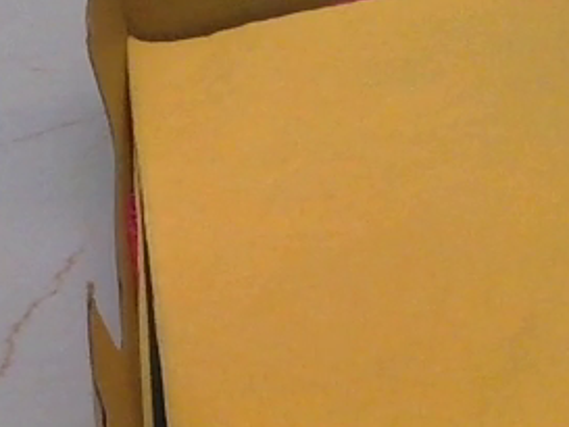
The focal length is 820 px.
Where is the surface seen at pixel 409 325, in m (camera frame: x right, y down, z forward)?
(0.027, 0.025, 0.180)

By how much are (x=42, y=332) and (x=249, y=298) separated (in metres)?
0.059

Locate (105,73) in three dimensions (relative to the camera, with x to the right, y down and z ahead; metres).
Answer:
(-0.051, -0.039, 0.234)

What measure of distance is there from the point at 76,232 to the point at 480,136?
0.116 m

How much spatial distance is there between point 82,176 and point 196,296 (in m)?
0.084

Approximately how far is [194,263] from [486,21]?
130 mm

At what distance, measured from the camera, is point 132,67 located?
259 mm

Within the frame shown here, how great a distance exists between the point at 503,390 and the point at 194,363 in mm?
65

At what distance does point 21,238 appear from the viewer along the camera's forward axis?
0.237 metres

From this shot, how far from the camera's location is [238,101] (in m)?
0.250

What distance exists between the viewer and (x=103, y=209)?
0.243m

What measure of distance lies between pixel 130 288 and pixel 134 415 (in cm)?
4.0

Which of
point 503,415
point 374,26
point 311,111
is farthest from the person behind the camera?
point 374,26

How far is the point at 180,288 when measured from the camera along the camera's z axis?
0.193 meters

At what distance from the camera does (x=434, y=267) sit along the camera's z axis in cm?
19.2

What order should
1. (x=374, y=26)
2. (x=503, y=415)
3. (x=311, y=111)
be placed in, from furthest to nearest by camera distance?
(x=374, y=26) > (x=311, y=111) > (x=503, y=415)

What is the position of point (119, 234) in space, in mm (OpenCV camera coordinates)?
(-40, 5, 198)

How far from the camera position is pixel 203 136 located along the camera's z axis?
239 mm

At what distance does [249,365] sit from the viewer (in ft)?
0.573

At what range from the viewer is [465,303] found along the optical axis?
0.601 ft

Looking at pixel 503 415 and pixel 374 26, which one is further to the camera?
pixel 374 26

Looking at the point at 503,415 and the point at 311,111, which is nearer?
the point at 503,415
